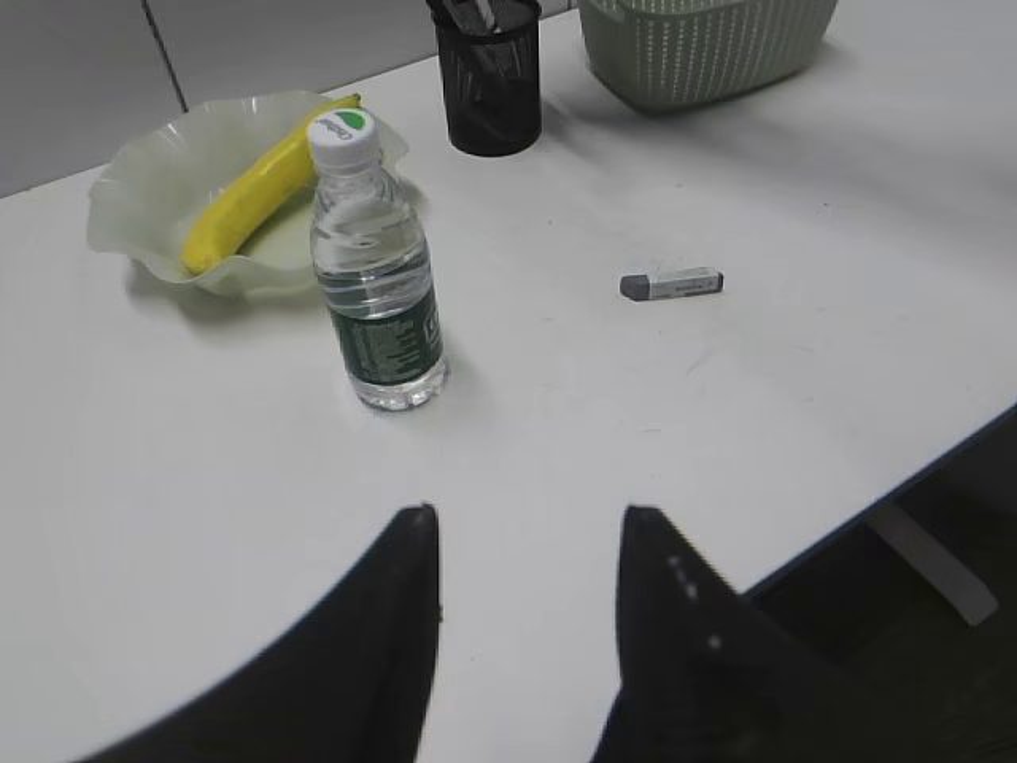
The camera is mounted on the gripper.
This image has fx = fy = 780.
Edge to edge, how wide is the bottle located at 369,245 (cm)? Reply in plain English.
Width-wise, the bottle located at 369,245 comes in at 5.6cm.

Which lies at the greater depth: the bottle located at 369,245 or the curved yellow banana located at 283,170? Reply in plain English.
Ranking the bottle located at 369,245 and the curved yellow banana located at 283,170 by depth, the farther comes out as the curved yellow banana.

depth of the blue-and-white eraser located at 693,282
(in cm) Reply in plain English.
The camera sees the blue-and-white eraser located at 693,282 at a depth of 49.9cm.

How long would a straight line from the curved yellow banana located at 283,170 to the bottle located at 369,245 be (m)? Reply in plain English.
The estimated distance from the bottle located at 369,245 to the curved yellow banana located at 283,170 is 0.215m.

